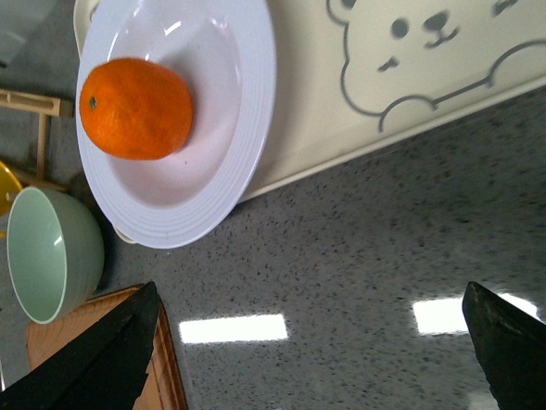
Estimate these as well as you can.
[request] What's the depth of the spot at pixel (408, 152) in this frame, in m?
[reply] 0.199 m
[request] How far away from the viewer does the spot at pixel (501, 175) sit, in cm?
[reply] 17.4 cm
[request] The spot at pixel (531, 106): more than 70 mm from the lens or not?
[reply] yes
